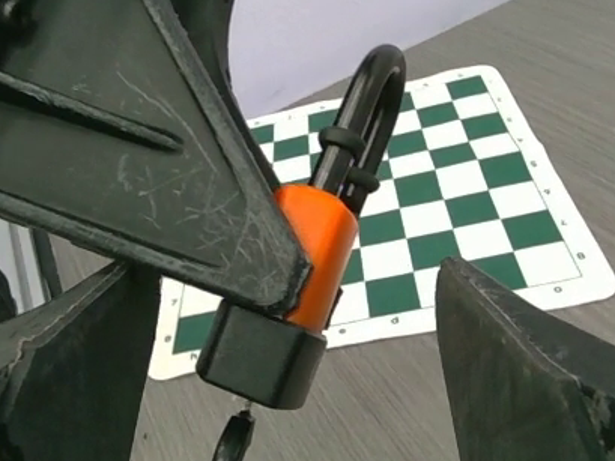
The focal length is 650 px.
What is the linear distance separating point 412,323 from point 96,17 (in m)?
0.357

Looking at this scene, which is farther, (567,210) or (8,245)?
(8,245)

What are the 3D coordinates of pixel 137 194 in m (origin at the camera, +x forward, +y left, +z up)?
(0.123, 0.032, 0.007)

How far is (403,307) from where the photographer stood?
18.30 inches

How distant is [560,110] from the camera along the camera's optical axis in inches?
23.29

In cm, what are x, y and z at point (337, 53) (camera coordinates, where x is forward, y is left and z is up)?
(80.8, -3.8, 22.4)

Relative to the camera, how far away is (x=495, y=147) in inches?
22.53

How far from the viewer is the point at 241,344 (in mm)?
121

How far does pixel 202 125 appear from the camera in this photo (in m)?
0.124

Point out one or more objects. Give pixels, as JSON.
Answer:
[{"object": "black-headed key", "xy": [232, 455]}]

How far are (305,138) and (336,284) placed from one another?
1.776ft

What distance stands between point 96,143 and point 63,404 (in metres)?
0.054

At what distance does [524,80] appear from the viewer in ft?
2.108

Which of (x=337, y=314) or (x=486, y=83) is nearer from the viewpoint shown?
(x=337, y=314)

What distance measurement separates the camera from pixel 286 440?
1.342ft

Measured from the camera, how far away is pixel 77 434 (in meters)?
0.099
